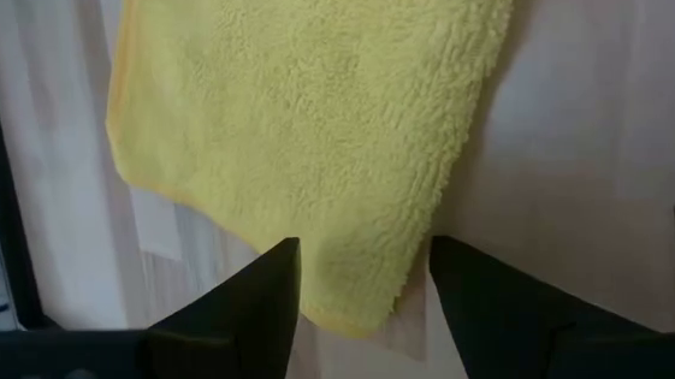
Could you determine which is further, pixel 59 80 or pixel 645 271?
pixel 59 80

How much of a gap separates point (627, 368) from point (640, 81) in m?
0.057

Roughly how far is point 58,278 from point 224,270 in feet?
0.719

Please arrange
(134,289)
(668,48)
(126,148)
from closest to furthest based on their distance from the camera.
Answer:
(668,48) < (126,148) < (134,289)

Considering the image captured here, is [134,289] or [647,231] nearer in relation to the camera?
[647,231]

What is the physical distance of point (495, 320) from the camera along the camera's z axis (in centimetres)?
7.4

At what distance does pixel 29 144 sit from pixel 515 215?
0.334 meters

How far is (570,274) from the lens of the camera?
0.291 feet

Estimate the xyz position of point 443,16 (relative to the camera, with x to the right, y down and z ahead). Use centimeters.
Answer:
(2.5, -4.0, 9.1)

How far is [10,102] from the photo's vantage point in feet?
0.955

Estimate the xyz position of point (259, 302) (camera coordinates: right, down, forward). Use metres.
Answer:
(-0.014, 0.020, 0.067)

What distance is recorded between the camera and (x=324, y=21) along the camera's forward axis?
0.362ft

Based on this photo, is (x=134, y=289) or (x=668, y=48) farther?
(x=134, y=289)

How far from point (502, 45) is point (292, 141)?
0.066m

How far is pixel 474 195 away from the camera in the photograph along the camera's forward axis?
98 millimetres

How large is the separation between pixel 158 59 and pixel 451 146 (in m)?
0.126

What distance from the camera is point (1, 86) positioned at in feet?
0.968

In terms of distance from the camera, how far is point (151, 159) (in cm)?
17.4

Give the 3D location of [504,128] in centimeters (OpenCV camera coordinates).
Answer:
(3.9, -1.4, 9.1)

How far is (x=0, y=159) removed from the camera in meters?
0.328

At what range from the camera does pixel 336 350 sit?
0.136 m

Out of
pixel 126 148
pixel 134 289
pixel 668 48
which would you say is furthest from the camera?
pixel 134 289

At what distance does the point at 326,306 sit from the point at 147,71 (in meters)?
0.122
